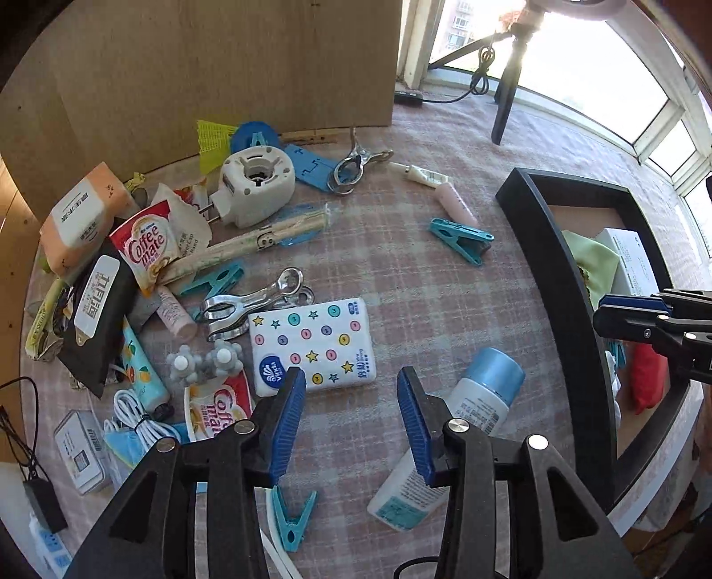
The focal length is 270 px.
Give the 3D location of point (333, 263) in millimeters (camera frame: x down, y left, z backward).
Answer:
(-28, 14, -204)

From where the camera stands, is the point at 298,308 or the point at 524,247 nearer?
the point at 298,308

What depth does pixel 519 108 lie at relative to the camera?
0.328 m

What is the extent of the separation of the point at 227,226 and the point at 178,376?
0.440 feet

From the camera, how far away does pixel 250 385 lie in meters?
0.171

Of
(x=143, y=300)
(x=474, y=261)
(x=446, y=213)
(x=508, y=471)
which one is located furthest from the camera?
(x=446, y=213)

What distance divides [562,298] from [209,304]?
0.894ft

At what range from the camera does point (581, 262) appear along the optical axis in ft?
0.698

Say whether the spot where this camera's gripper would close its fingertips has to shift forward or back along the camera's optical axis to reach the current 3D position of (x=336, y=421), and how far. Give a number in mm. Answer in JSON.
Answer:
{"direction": "forward", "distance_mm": 38}

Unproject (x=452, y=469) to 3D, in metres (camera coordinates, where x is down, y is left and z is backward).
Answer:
(0.048, -0.029, -0.064)

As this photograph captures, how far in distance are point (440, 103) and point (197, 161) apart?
0.325 meters

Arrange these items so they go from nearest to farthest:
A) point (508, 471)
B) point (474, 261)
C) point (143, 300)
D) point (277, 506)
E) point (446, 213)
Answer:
point (508, 471) → point (277, 506) → point (143, 300) → point (474, 261) → point (446, 213)

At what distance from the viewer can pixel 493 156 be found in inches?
10.44

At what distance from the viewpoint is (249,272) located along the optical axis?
198mm

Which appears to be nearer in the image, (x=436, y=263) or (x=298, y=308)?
(x=298, y=308)

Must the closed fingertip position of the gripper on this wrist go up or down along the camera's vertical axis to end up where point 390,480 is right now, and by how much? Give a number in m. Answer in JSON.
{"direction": "down", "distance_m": 0.078}

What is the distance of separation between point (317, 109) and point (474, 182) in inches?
7.10

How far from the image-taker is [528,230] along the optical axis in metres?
0.206

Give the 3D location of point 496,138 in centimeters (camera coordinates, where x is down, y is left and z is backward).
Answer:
(-21.0, -18.7, -27.0)

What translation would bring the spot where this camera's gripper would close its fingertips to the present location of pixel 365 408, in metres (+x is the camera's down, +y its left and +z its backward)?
(0.036, -0.009, -0.042)

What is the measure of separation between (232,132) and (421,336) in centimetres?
24.9

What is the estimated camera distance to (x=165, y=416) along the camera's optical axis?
0.149m

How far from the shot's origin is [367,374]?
155 millimetres

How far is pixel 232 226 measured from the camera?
0.683 ft

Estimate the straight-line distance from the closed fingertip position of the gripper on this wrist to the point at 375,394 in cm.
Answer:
5.6

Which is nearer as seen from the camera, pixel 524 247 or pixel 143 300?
pixel 143 300

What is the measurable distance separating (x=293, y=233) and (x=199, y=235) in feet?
0.265
